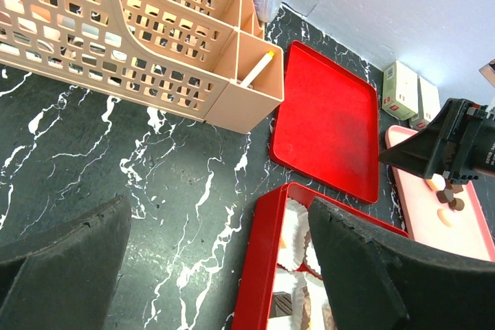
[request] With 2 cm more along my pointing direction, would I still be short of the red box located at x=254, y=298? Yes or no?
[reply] no
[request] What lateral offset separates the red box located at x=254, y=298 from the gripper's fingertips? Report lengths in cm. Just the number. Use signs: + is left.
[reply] -3.3
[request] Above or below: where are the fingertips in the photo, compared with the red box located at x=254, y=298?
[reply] above
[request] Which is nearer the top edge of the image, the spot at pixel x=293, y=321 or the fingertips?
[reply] the fingertips
